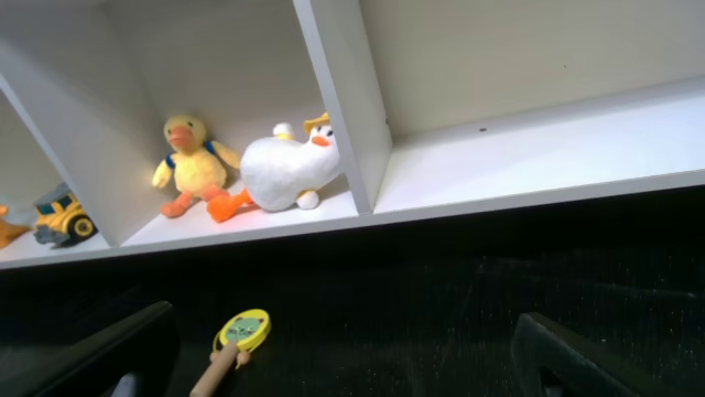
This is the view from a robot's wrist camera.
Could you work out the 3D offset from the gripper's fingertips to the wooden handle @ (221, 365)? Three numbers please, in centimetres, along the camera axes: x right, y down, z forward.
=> (-11.2, 11.2, 21.3)
